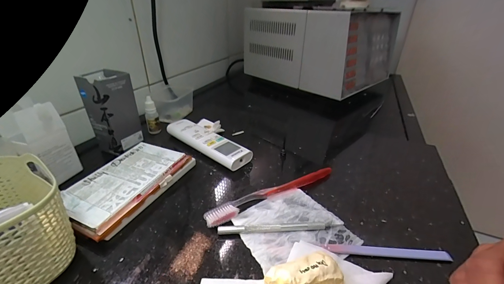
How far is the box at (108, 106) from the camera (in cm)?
40.6
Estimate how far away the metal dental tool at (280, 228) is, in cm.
25.9
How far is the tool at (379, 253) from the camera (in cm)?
23.6
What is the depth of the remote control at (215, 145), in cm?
40.7
